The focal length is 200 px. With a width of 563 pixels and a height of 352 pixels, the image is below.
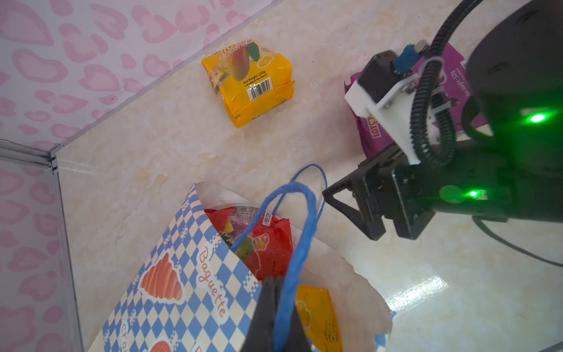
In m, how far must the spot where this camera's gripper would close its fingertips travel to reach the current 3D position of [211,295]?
0.084

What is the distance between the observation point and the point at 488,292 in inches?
11.01

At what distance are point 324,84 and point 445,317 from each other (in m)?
0.405

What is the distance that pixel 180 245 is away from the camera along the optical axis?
197 mm

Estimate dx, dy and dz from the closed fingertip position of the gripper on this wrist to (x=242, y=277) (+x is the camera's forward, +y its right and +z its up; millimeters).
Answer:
(50, -23, -19)

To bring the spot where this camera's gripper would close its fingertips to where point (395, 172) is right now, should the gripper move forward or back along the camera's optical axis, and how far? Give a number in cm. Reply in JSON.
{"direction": "forward", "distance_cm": 6.3}

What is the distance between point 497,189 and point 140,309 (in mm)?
313

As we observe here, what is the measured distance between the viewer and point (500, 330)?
0.884ft

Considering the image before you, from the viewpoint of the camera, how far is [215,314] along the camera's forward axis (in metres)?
0.145

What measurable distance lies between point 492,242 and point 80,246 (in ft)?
2.557

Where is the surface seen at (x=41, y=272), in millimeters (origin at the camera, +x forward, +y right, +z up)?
(457, -543, -210)

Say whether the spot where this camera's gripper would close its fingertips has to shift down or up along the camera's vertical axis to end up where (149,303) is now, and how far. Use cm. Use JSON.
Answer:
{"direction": "down", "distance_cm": 6.7}

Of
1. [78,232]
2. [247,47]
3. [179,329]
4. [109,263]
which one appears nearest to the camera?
[179,329]

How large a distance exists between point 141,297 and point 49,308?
0.471 m

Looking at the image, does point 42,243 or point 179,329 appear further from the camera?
point 42,243

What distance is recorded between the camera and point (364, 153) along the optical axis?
349mm

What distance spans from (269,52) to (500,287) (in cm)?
49.4

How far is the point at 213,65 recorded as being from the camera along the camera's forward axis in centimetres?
37.6

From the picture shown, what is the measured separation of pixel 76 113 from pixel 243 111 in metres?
0.468

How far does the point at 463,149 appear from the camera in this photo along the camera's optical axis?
5.56 inches

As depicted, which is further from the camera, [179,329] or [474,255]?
[474,255]

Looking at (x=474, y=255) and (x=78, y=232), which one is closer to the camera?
(x=474, y=255)

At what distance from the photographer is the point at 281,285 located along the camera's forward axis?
85 millimetres

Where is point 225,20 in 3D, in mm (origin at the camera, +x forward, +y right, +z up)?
(465, -115, 344)

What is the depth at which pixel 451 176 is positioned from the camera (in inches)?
5.77

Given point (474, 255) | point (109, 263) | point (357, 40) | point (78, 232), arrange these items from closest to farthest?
point (474, 255) → point (357, 40) → point (109, 263) → point (78, 232)

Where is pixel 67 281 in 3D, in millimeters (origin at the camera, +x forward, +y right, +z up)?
(489, -515, -246)
